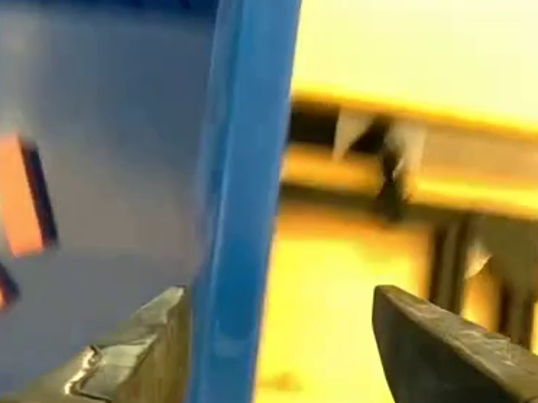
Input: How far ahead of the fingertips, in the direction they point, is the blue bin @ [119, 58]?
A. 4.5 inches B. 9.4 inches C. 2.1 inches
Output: B
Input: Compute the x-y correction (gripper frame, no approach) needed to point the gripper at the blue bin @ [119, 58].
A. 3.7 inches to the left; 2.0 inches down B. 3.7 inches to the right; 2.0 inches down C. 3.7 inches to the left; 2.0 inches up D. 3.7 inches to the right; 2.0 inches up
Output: C
